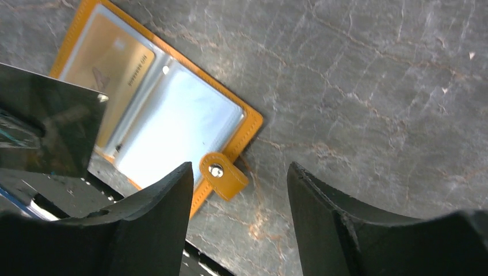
**How far is the gold credit card from where the fingertips are, in m? Roughly is fine.**
About 0.12 m.

**How far is the card holder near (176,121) from where the fingertips are, in m? Roughly is fine.**
About 0.06 m.

